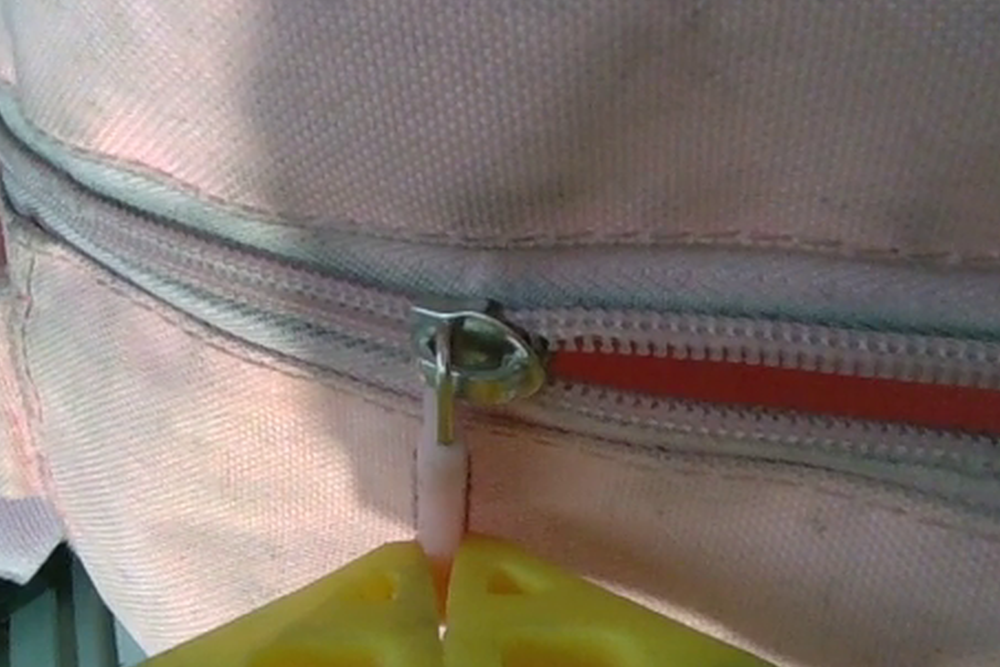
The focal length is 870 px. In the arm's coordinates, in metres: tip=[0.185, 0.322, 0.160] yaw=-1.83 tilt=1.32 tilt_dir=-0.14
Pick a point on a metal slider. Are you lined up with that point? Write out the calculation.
Metal slider: pixel (477, 356)
Spot straight below the gripper: (438, 591)
Gap right in the image ≈ 0.017 m
Gap up in the image ≈ 0.005 m
Image right, in the arm's axes = (cos(yaw), sin(yaw)) = (cos(-1.83), sin(-1.83)) = (-0.256, -0.967)
Image up, in the arm's axes = (-sin(yaw), cos(yaw)) = (0.967, -0.256)
Move = gap right × image right + gap up × image up = 0.017 × (-0.256, -0.967) + 0.005 × (0.967, -0.256) = (0.000, -0.018) m
New position = tip + move = (0.185, 0.322) + (0.000, -0.018) = (0.185, 0.304) m
Distance to move = √(0.000² + (-0.018)²) = 0.018 m
Lined up (within 0.02 m)? 0.018 < 0.02, so yes
